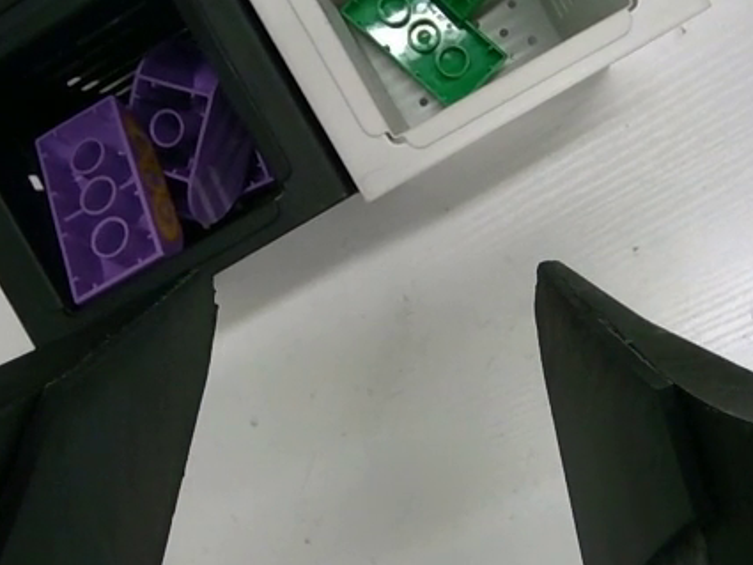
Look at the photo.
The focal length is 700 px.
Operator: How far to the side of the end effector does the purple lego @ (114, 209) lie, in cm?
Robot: left by 8.4 cm
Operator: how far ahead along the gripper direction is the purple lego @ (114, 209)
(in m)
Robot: 0.055 m
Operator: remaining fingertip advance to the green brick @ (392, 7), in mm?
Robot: 158 mm
